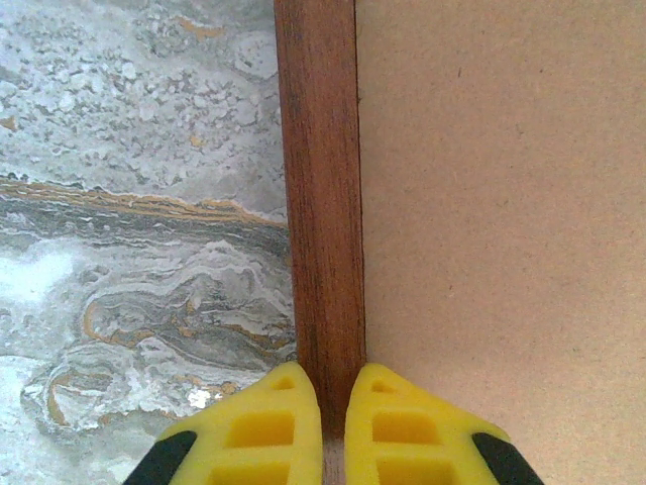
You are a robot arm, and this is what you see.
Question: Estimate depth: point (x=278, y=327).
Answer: about 10.2 cm

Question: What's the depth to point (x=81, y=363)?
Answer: about 10.2 cm

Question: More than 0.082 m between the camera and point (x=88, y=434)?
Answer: yep

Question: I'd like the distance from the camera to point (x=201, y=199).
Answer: about 9.5 cm

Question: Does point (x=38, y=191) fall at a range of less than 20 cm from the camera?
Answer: yep

